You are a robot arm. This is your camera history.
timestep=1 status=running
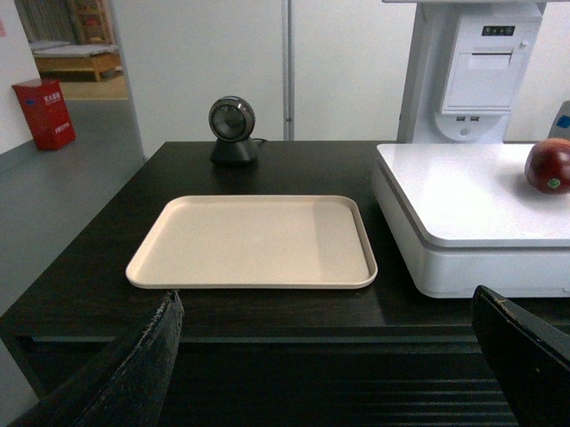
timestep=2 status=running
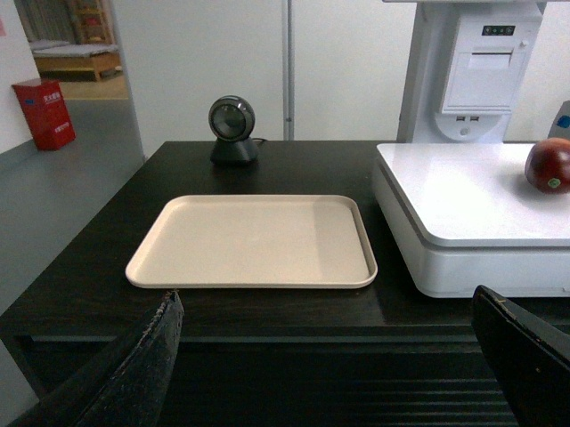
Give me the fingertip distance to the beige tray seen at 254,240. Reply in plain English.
Straight-line range from the fingertips to the beige tray seen at 254,240: 0.402 m.
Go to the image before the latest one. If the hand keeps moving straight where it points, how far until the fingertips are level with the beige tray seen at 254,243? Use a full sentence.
Along the gripper's pointing direction, the beige tray seen at 254,243 lies ahead of the fingertips by 0.334 m.
